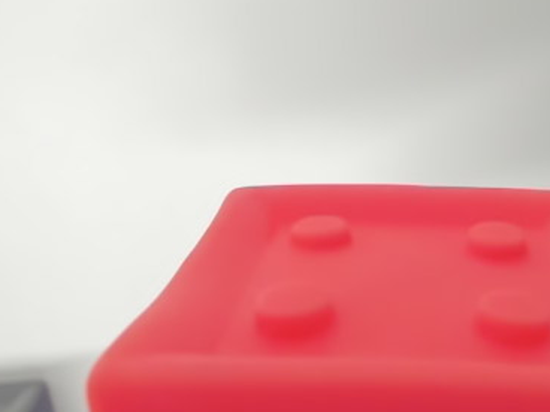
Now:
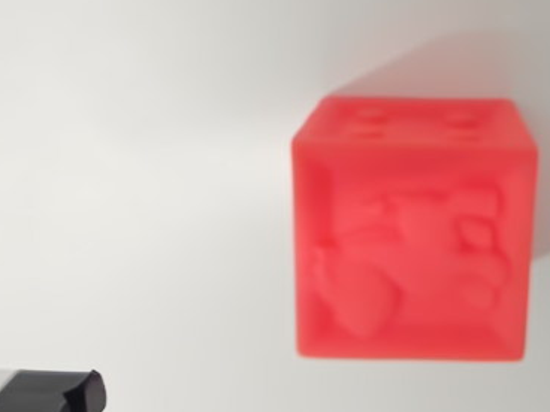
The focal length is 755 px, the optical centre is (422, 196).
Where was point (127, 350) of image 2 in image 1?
[357, 177]
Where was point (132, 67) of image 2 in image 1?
out of view
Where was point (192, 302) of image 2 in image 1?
[427, 128]
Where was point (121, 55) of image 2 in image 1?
out of view
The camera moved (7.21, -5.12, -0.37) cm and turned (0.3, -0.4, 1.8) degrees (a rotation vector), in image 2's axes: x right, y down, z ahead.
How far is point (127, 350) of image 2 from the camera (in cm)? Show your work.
Match in image 1: (357, 177)
Lens distortion: small
With the camera's turn undone = (357, 177) rotated by (-0.3, 0.4, -1.8) degrees = (362, 183)
Shift in x = 362 - 127 = 235 px
Pixels from centre = 362 - 422 = -60 px
Depth = (focal length * move right - pixels from centre * move ahead) / shift = (755 * 7.21 - (-60) * (-0.37)) / 235 = (5443.55 - 22.2) / 235 = 5421.35 / 235 = 23.1 cm
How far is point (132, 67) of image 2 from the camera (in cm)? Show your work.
Match in image 1: out of view, so can't triangulate
Depth: about 20.9 cm
